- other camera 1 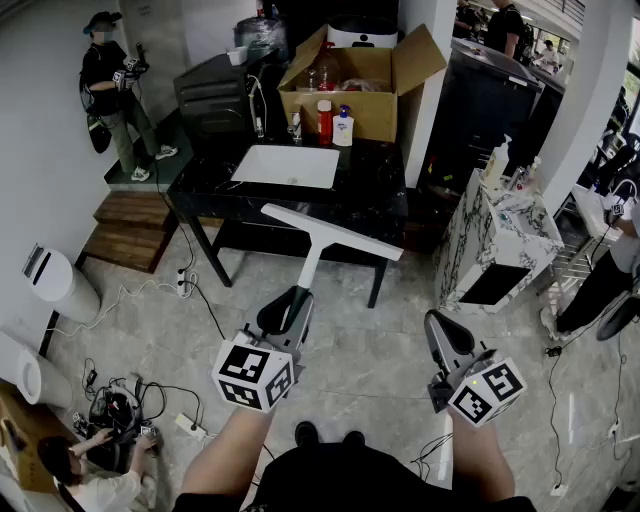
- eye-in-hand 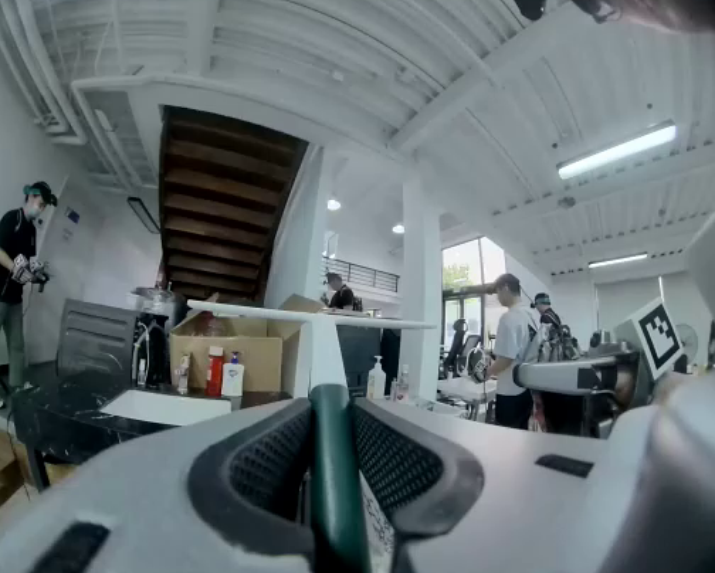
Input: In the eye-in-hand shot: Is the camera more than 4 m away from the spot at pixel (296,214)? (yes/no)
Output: No.
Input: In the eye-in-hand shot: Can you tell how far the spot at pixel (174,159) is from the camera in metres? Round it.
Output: Roughly 1.4 m.
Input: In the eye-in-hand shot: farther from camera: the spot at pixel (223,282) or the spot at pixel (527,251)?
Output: The spot at pixel (527,251).
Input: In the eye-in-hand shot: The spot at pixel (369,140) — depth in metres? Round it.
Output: Roughly 1.6 m.
